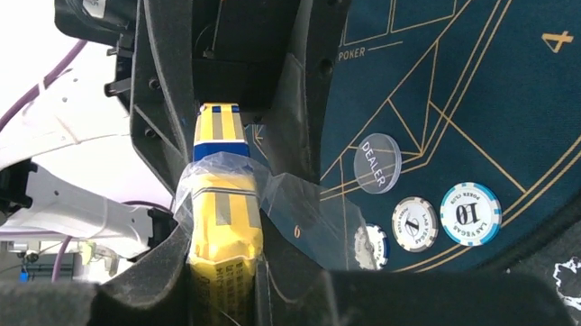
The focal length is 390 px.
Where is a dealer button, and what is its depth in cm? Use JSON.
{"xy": [377, 162], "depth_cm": 32.5}
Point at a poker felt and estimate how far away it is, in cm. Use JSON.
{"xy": [481, 51], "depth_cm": 25.0}
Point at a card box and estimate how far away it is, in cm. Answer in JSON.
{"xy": [220, 204], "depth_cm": 10.4}
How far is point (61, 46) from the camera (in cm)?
71.4
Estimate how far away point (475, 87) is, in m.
0.252
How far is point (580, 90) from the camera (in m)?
0.199
